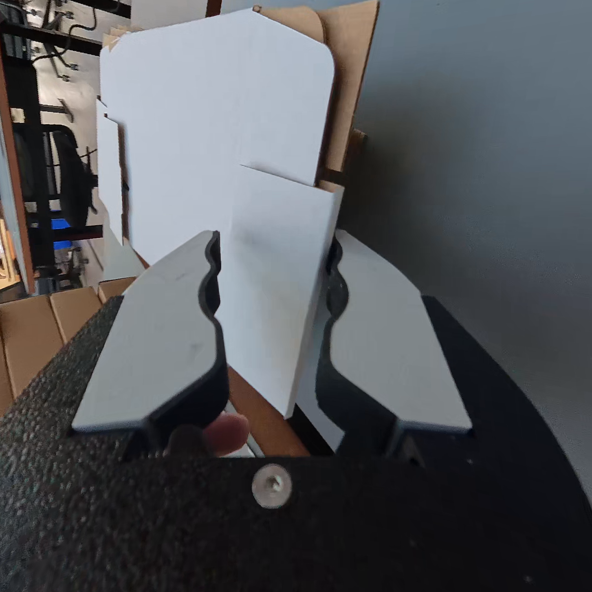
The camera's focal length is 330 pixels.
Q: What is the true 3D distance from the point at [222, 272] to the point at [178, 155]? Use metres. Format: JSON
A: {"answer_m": 0.078}
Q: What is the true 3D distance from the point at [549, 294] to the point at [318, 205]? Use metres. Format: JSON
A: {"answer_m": 0.091}
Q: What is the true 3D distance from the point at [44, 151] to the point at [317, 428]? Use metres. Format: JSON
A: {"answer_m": 1.671}
